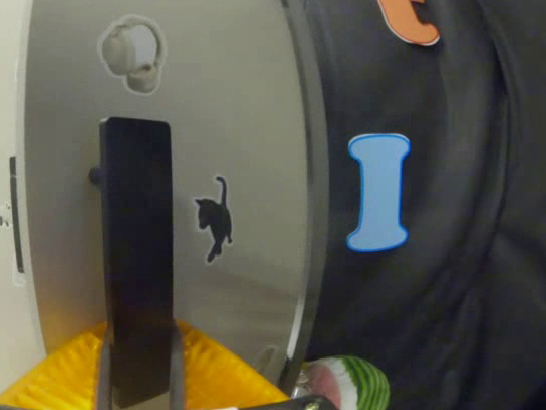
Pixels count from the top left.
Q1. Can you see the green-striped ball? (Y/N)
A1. Y

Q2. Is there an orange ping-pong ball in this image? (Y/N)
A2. N

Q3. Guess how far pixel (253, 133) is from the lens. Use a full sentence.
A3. From the viewpoint of this photo, pixel (253, 133) is 233 millimeters away.

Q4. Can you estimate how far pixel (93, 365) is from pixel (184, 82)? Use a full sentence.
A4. The 3D distance between pixel (184, 82) and pixel (93, 365) comes to 173 millimeters.

